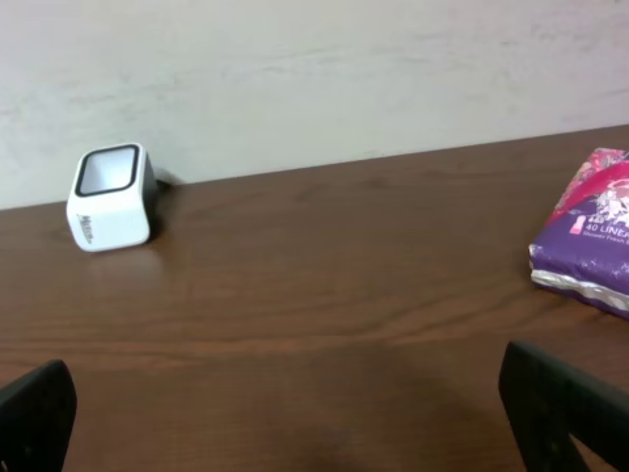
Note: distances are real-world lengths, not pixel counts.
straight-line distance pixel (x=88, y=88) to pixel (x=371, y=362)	50.5 centimeters.
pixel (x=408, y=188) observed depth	53.2 centimeters.
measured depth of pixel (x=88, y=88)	54.1 centimeters.
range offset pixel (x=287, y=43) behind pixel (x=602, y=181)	20.0 centimeters.
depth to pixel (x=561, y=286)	33.6 centimeters.
